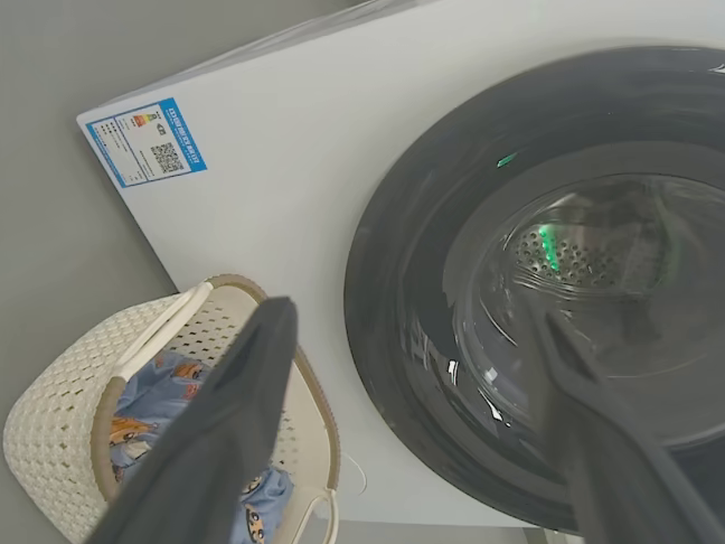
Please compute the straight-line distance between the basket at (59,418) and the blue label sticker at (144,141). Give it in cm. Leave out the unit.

22.1

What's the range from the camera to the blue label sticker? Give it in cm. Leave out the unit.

46.6

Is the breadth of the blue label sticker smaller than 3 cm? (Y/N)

N

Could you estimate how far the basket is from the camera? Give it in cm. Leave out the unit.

36.9

